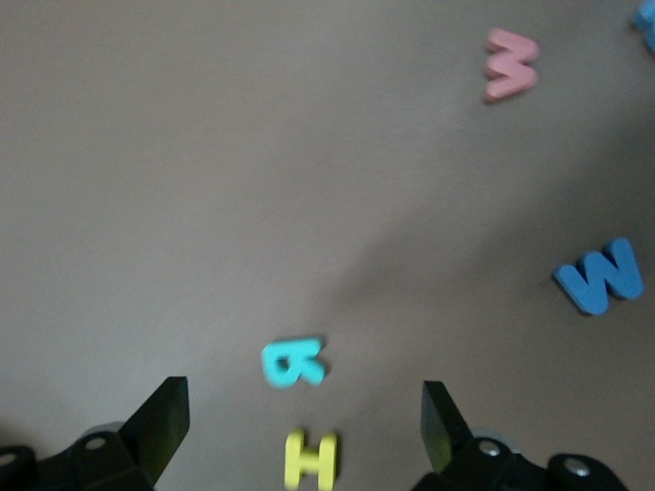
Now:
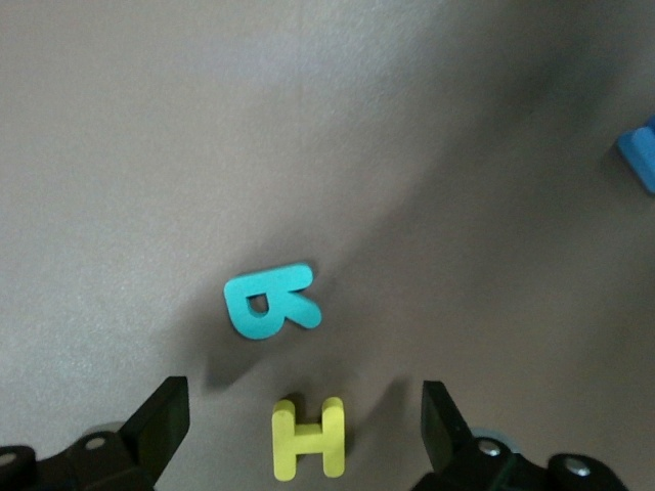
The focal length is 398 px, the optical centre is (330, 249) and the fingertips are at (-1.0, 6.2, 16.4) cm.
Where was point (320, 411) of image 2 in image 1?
[320, 444]
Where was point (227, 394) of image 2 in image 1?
[254, 426]
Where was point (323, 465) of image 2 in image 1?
[318, 484]
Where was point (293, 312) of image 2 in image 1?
[305, 371]
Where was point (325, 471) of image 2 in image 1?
[319, 487]
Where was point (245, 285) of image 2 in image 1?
[275, 350]
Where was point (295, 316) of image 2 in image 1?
[306, 373]
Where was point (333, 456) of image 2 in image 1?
[325, 477]
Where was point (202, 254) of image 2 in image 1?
[252, 326]
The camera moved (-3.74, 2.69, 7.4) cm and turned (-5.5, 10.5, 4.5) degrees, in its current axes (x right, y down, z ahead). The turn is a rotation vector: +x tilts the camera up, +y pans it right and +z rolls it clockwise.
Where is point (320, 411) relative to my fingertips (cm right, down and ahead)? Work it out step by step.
Match in image 1: (320, 444)
Lens distortion: small
Without the rotation = (320, 444) rotated by (5.5, -10.5, -4.5) degrees = (262, 405)
Disparity in x = 262 - 320 = -58 px
Pixels from centre = 262 - 330 = -68 px
Depth = (focal length * move right - pixels from centre * move ahead) / disparity = (398 * (-3.74) - (-68) * 7.4) / (-58) = (-1488.52 - (-503.2)) / (-58) = -985.32 / (-58) = 17.0 cm
Right of the camera = (x - centre x) * depth / focal length = (320 - 330) * 17.0 / 398 = -0.4 cm
Down from the camera = (y - centre y) * depth / focal length = (411 - 249) * 17.0 / 398 = 6.9 cm
Offset = (right, down, depth) - fingertips = (-0.4, 6.9, 17.0) - (-1.0, 6.2, 16.4) = (0.6, 0.7, 0.6) cm
Between the fingers? maybe
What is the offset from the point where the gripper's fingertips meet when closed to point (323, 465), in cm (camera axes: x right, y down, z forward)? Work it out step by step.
Match in image 1: (318, 484)
Lens distortion: small
Without the rotation = (318, 484) rotated by (5.5, -10.5, -4.5) degrees = (263, 442)
Disparity in x = 263 - 323 = -60 px
Pixels from centre = 263 - 330 = -67 px
Depth = (focal length * move right - pixels from centre * move ahead) / disparity = (398 * (-3.74) - (-67) * 7.4) / (-60) = (-1488.52 - (-495.8)) / (-60) = -992.72 / (-60) = 16.5 cm
Right of the camera = (x - centre x) * depth / focal length = (323 - 330) * 16.5 / 398 = -0.3 cm
Down from the camera = (y - centre y) * depth / focal length = (465 - 249) * 16.5 / 398 = 9.0 cm
Offset = (right, down, depth) - fingertips = (-0.3, 9.0, 16.5) - (-1.0, 6.2, 16.4) = (0.7, 2.8, 0.1) cm
Between the fingers? no
